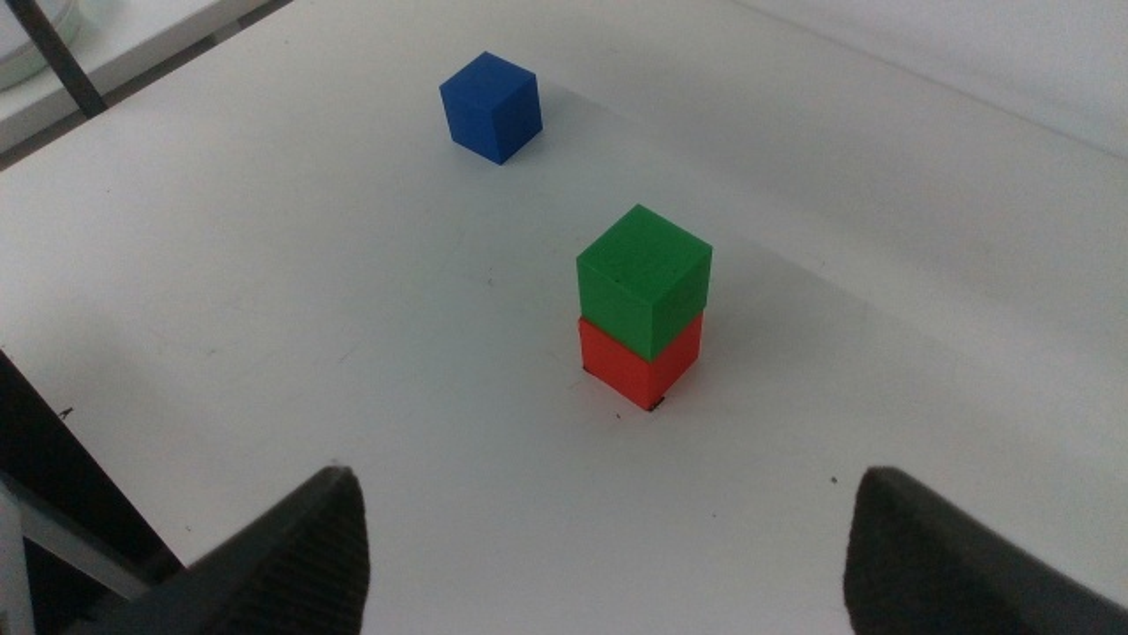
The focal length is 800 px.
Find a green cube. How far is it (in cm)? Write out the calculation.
Position in the image: (644, 265)
Opposite edges: (598, 325), (690, 233)
Size in the image = √((690 - 598)² + (325 - 233)²) = 130 px
Actual size ≈ 7.0 cm
Depth = focal length × actual size / size in the image = 800 × 7.0 / 130 = 43.1 cm
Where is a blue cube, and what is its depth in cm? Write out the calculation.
Position in the image: (490, 99)
Opposite edges: (462, 71), (524, 143)
Size in the image = √((524 - 462)² + (143 - 71)²) = 95 px
Actual size ≈ 6.7 cm
Depth = focal length × actual size / size in the image = 800 × 6.7 / 95 = 56.4 cm
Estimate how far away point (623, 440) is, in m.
0.46
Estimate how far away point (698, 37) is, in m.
0.66
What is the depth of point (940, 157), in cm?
56.9
